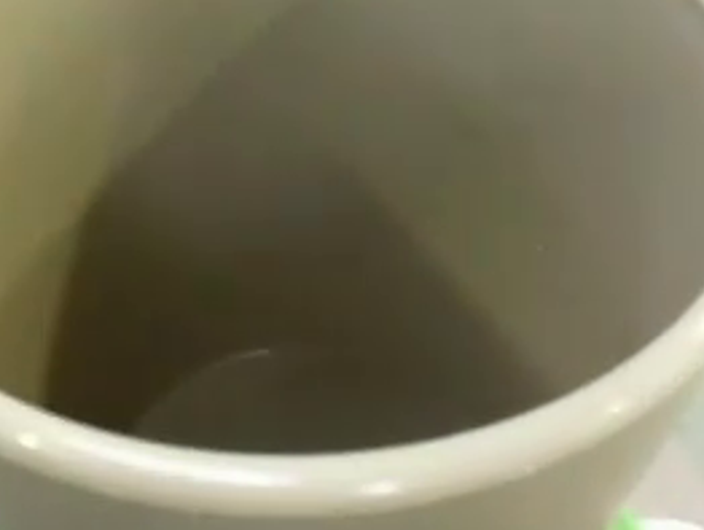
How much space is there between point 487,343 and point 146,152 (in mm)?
55

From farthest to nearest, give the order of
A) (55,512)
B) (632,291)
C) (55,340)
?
1. (55,340)
2. (632,291)
3. (55,512)

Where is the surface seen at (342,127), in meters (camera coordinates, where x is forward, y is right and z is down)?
(0.127, -0.001, -0.018)

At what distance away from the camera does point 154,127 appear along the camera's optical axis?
12.3 cm

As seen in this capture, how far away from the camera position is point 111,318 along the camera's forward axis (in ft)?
0.454

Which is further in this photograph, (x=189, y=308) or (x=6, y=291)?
(x=189, y=308)

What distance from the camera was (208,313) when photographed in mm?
150

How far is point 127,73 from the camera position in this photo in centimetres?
11.6

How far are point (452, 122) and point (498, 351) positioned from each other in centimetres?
3.5

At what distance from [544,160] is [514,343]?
0.030 m

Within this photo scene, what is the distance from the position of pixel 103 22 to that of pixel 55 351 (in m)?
0.047

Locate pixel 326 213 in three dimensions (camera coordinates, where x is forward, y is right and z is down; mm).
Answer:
(138, -4, -7)

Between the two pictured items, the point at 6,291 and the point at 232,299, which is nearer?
the point at 6,291

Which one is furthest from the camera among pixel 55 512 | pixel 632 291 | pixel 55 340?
pixel 55 340

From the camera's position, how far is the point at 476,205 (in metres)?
0.126

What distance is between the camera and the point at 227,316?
0.152 meters

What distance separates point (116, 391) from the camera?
0.147 metres

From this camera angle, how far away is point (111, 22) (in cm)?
11.0

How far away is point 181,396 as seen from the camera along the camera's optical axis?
15.5 cm

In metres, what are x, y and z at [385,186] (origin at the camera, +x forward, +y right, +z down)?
(0.132, 0.005, -0.010)

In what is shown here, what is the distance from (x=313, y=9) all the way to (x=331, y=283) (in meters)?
0.046

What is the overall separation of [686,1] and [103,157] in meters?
0.073

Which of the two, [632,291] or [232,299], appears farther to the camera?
[232,299]
